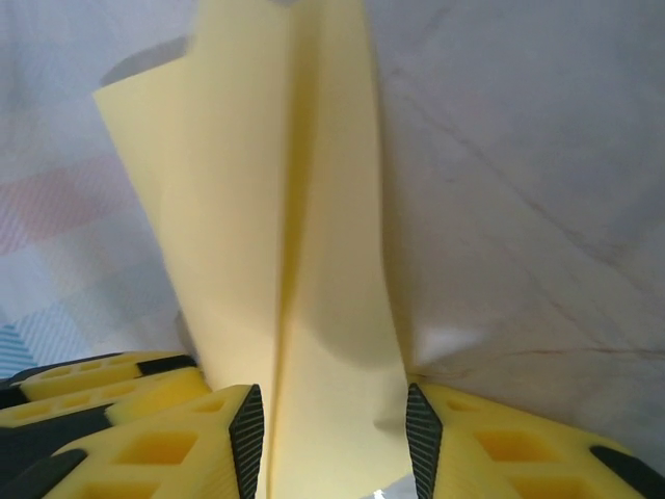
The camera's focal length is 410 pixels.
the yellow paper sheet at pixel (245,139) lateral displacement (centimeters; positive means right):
-2.0
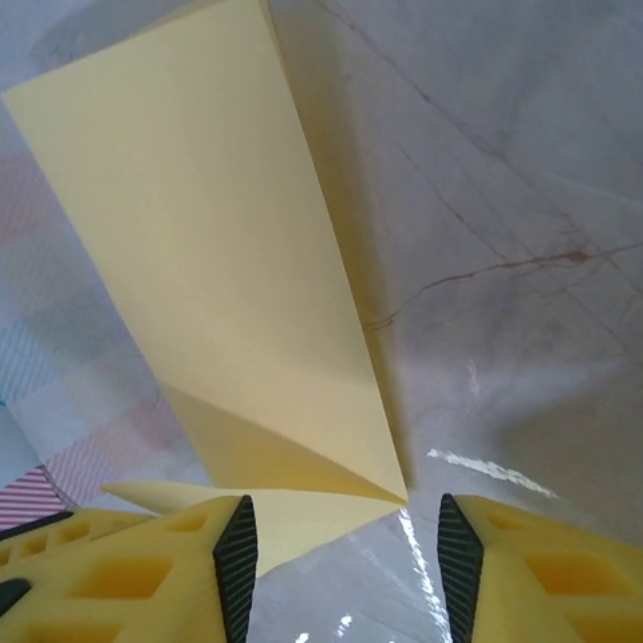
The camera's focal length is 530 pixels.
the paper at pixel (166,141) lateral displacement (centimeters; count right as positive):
-3.7
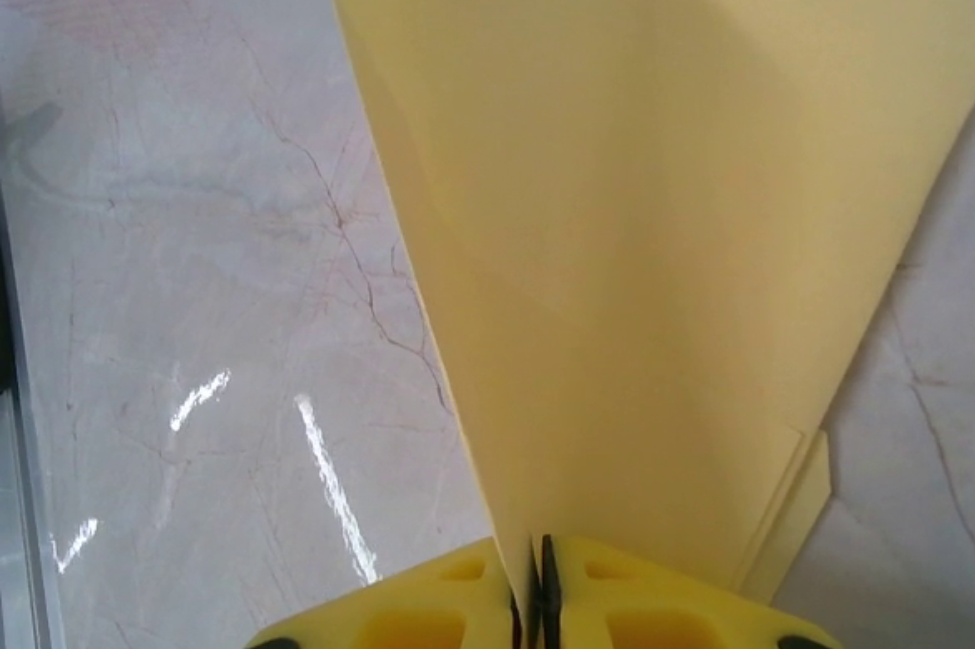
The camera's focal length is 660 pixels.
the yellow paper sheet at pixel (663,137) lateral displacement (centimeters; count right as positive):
1.9
